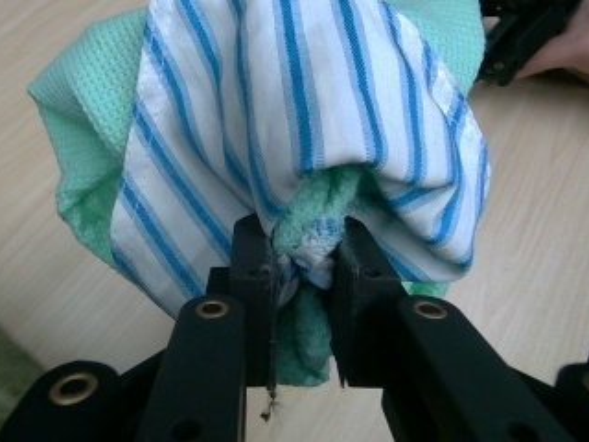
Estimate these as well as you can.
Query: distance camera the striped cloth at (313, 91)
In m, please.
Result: 0.077
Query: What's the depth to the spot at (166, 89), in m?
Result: 0.094
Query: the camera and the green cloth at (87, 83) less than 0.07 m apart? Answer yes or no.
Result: no
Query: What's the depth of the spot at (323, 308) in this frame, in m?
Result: 0.098
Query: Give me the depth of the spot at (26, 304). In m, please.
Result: 0.241
